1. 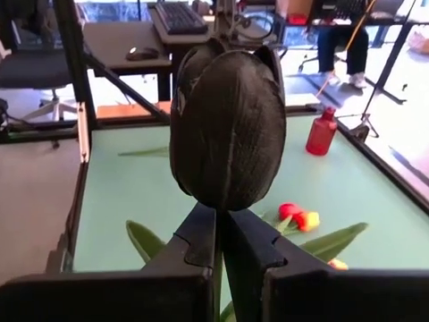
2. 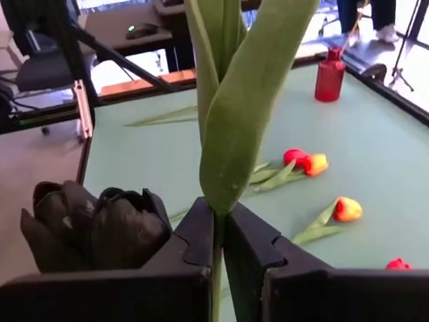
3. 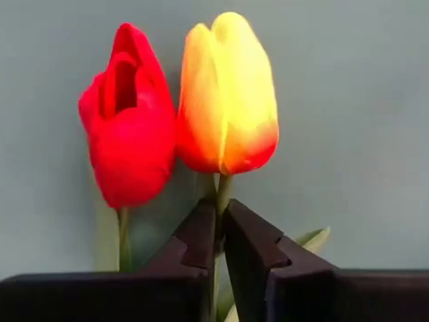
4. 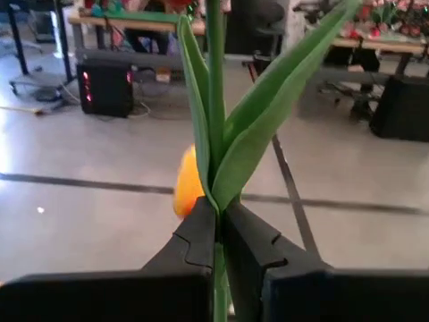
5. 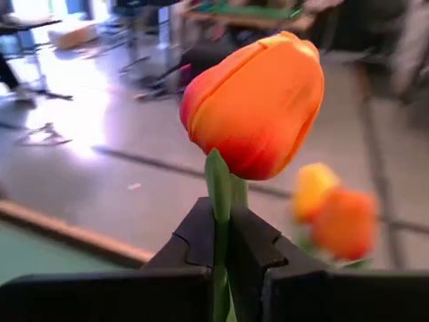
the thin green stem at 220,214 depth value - 3.5 inches
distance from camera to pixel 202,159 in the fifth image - 89.6 inches
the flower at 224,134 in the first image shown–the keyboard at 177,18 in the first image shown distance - 48.9 inches
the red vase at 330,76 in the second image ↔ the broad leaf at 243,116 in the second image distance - 27.5 inches
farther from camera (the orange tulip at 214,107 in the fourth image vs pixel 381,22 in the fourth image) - pixel 381,22 in the fourth image
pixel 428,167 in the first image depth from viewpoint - 89.3 inches
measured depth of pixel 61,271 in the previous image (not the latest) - 54.5 inches
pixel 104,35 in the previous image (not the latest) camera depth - 124.6 inches
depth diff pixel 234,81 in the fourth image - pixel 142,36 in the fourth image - 32.0 inches
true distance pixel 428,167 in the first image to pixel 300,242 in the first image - 87.9 inches
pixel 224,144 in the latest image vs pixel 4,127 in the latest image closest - pixel 224,144 in the latest image
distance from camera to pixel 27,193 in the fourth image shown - 71.2 inches
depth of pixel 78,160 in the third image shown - 4.2 inches
